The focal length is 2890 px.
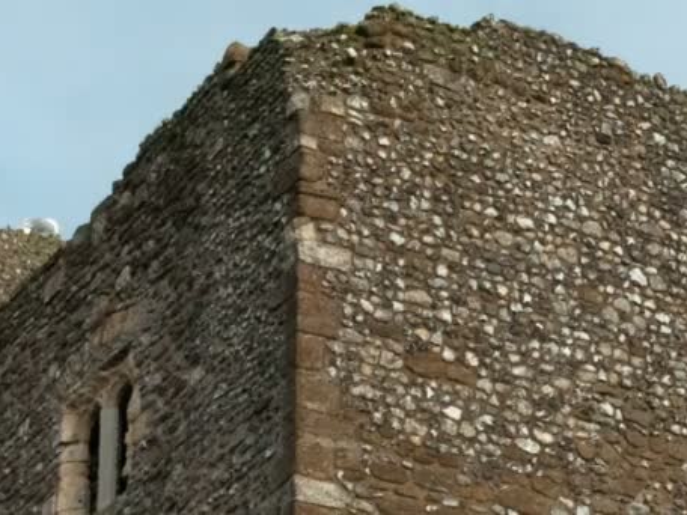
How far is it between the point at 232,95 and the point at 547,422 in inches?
114

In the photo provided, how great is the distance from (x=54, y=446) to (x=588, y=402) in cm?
377

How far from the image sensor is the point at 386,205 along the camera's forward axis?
17077 mm

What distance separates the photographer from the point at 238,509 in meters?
16.5

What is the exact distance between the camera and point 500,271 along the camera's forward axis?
17.3 metres

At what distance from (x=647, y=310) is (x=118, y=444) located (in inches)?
137

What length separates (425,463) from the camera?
54.0 ft

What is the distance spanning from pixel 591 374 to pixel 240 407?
2.18 meters

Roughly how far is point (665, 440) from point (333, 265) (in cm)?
239

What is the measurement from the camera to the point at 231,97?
18003mm

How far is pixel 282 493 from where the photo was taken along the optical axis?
631 inches

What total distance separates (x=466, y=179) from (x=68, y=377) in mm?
3295

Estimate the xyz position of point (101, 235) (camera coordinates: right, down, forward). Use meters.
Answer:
(-1.61, -0.15, 19.30)

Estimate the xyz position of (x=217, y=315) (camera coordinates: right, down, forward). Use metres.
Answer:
(-0.75, 0.35, 17.32)

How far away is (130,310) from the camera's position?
1854 centimetres

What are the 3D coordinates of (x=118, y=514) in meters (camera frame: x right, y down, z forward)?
(-1.41, 1.61, 18.12)

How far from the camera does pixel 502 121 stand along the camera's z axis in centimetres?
1781

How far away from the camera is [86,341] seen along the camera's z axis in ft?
62.3
